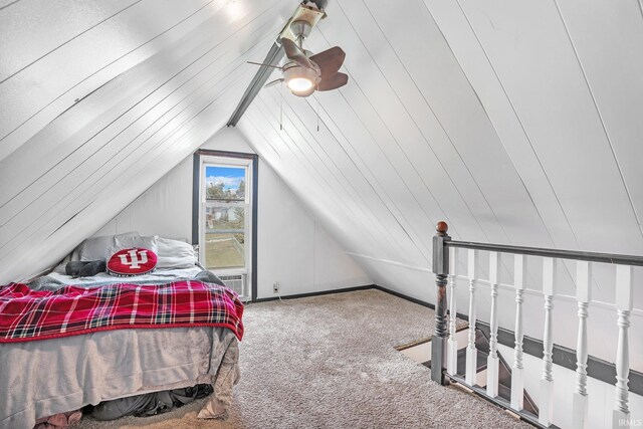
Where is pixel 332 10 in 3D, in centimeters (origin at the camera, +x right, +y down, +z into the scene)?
(6, -110, 164)

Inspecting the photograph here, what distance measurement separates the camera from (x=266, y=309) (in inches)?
146

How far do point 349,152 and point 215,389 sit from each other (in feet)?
6.24

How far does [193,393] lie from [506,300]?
251 centimetres

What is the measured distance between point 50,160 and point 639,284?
9.18 ft

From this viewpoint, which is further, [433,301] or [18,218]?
[433,301]

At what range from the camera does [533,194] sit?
1.68m

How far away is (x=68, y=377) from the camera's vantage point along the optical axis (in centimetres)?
147

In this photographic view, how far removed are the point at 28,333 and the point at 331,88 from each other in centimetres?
198

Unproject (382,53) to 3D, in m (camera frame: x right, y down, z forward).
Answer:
(0.33, -0.87, 1.64)

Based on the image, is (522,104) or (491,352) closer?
(522,104)

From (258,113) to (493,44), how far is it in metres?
2.29

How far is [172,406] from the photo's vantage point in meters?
1.76

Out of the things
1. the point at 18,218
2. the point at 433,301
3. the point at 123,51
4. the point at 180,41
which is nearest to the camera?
the point at 123,51

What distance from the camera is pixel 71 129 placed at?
953 millimetres

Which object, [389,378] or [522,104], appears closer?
[522,104]

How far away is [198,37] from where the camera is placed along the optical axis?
43.9 inches

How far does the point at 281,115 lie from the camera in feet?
9.15

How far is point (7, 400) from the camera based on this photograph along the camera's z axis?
1361 mm

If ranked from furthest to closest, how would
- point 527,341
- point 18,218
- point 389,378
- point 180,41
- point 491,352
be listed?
point 527,341 → point 389,378 → point 491,352 → point 18,218 → point 180,41

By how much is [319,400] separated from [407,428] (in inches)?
20.7

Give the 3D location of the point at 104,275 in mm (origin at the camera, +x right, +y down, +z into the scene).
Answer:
(-1846, 523, 2592)

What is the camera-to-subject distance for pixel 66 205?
1.72 meters
